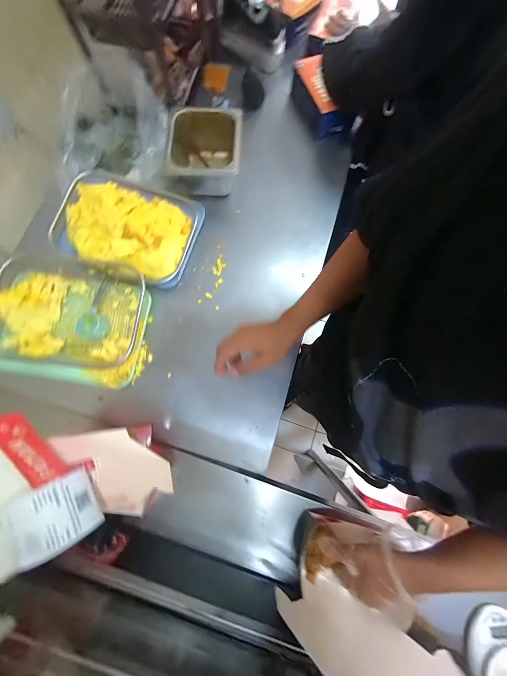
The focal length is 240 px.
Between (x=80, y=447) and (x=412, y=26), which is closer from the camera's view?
(x=80, y=447)

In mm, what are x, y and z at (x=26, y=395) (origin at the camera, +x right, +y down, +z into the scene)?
(-459, 116, 495)

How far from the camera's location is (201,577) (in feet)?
1.370

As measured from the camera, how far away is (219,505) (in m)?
0.505

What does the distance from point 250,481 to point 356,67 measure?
3.011 ft

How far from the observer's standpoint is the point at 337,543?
0.414 meters

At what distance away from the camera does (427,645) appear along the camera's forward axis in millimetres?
437

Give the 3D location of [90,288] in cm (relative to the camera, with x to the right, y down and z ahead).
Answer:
(-35.1, -10.6, 52.9)

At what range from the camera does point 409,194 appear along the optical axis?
2.027ft

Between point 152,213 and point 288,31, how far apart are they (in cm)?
59.8

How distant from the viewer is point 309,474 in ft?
3.424

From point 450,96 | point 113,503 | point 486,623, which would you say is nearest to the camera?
point 113,503

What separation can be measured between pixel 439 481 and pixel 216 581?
0.401m

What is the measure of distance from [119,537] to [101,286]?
1.604 ft

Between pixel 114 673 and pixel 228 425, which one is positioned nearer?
pixel 114 673

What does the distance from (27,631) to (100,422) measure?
0.881 feet

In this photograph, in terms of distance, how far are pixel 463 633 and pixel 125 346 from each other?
2.704 feet

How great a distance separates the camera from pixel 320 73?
587 mm

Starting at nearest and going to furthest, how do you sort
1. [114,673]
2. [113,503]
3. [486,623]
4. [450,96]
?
[114,673] → [113,503] → [486,623] → [450,96]

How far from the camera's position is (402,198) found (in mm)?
628

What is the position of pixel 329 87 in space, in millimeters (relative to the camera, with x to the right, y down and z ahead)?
(182, -600, 586)

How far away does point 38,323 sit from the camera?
1.639 ft

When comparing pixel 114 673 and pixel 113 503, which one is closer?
pixel 114 673
